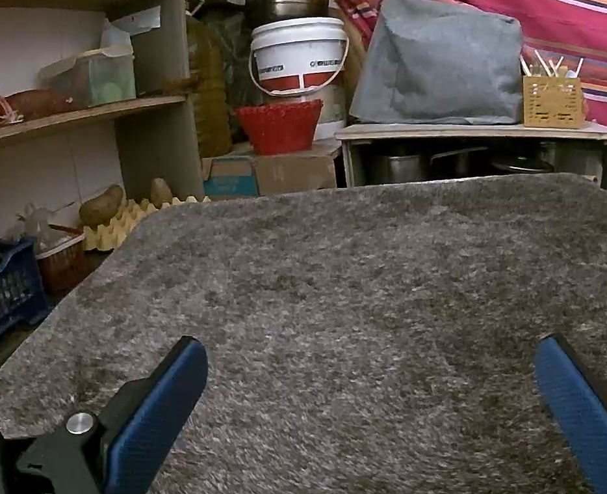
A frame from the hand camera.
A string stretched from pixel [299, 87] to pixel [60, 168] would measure 702 mm.
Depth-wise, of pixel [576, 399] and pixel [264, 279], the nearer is pixel [576, 399].
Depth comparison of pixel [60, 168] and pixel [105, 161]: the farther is pixel [105, 161].
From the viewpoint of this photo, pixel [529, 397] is 188 mm away.
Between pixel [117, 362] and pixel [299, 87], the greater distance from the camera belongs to pixel [299, 87].
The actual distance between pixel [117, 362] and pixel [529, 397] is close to 283 mm.
